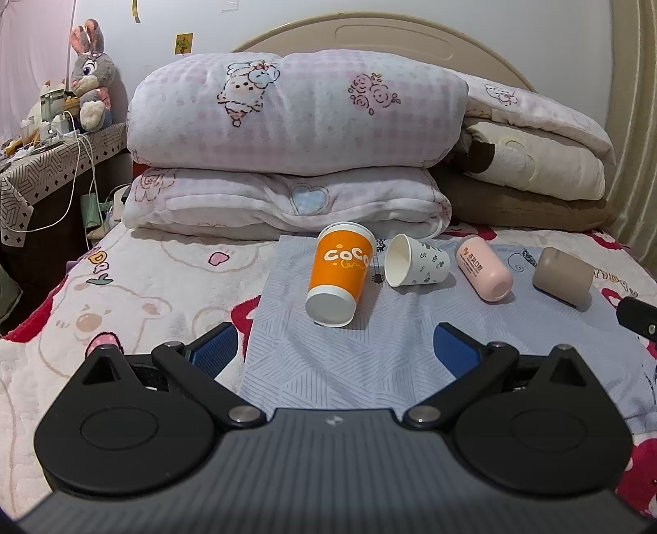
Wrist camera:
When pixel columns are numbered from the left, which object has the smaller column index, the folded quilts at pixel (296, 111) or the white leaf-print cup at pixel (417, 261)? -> The folded quilts
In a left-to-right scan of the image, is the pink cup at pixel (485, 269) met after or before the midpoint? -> After
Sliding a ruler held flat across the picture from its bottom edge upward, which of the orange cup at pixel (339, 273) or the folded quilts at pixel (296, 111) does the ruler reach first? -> The orange cup
